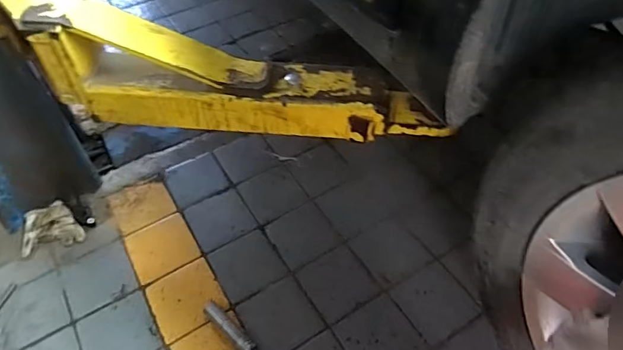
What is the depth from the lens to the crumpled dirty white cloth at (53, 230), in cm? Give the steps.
Opposite edges: (20, 252), (85, 233)
Actual size across the line of sight ~ 17.1 cm
Apparent size = sqrt((85 - 20)**2 + (252 - 233)**2) = 68 px
Focal length ~ 440 px
Distance = focal length * actual size / apparent size = 440 * 17.1 / 68 = 110.6 cm
